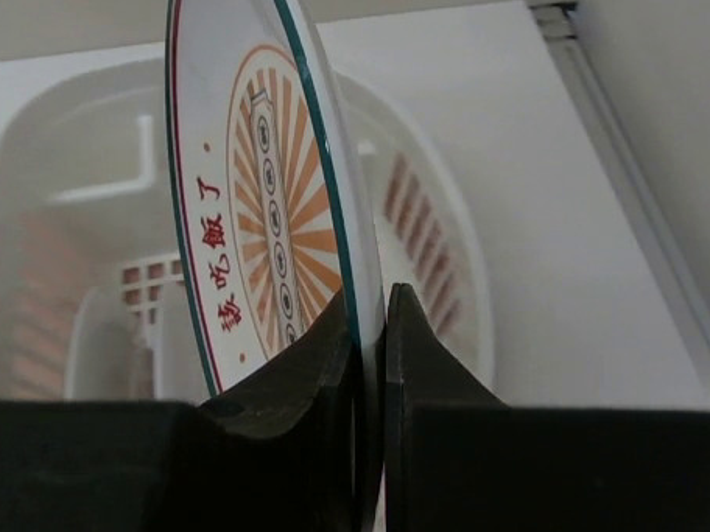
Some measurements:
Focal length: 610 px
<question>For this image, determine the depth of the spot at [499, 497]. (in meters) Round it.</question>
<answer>0.03 metres.</answer>
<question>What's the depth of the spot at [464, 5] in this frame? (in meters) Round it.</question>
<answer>0.74 metres.</answer>
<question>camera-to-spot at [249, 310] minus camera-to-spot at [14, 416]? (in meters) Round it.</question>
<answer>0.20 metres.</answer>
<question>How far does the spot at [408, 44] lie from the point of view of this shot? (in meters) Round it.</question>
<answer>0.71 metres.</answer>
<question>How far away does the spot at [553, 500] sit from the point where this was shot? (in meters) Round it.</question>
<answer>0.03 metres.</answer>
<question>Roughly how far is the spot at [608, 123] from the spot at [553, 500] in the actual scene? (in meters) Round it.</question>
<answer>0.74 metres.</answer>
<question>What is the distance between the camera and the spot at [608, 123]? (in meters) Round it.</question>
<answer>0.68 metres.</answer>
